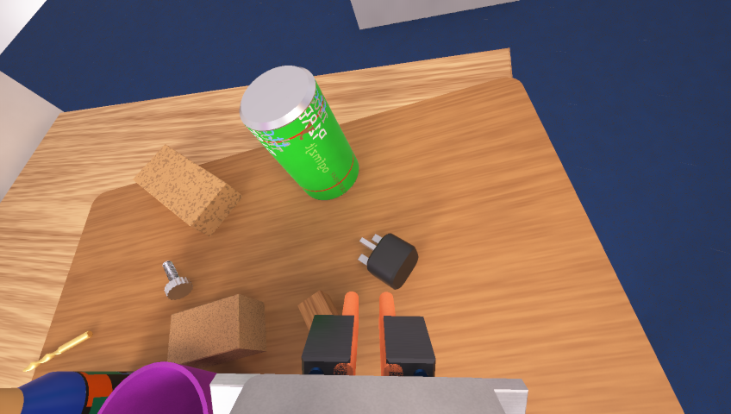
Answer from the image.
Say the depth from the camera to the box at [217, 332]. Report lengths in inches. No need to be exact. ~10 inches.
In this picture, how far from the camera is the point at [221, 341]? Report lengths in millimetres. ~257 millimetres.
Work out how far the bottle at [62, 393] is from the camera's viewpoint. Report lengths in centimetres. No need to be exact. ~23 centimetres.
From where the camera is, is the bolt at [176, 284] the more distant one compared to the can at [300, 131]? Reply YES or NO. YES.
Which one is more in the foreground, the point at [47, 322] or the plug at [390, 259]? The plug at [390, 259].
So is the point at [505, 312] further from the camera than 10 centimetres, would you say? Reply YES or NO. YES.
